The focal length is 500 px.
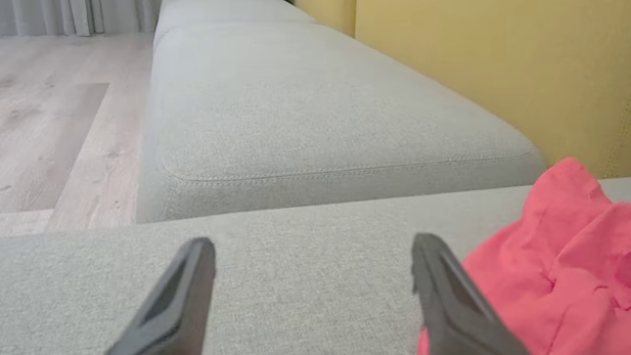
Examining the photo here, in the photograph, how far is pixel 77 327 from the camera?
29.2 centimetres

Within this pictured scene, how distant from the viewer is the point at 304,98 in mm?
766

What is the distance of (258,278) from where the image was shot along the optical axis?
1.104 ft

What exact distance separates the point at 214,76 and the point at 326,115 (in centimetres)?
29.5

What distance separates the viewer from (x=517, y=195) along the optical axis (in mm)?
475

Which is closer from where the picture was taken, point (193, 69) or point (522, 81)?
point (522, 81)

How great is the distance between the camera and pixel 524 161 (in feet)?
2.32

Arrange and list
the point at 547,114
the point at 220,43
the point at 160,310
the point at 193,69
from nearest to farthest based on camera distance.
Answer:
the point at 160,310 → the point at 547,114 → the point at 193,69 → the point at 220,43

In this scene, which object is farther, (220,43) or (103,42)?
(103,42)

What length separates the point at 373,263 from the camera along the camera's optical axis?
356mm

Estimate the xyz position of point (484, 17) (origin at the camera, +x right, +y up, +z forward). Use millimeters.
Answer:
(305, 289, 923)

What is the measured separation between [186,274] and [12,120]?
6.542 feet

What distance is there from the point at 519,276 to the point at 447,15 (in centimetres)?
86.1

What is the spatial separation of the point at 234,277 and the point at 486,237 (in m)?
0.20

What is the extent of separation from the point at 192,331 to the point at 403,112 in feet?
2.25

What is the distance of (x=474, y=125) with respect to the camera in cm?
73.9

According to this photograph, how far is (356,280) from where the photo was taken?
1.092 feet

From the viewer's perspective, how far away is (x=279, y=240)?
1.283 feet

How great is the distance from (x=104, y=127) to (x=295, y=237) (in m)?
1.53

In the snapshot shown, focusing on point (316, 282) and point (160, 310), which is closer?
point (160, 310)

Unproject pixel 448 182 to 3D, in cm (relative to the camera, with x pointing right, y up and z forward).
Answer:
(17.3, -0.7, 65.4)

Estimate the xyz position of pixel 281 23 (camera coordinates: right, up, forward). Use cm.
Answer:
(-10.2, 46.6, 153.9)

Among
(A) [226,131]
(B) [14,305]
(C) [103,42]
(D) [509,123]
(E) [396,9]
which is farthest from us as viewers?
(C) [103,42]
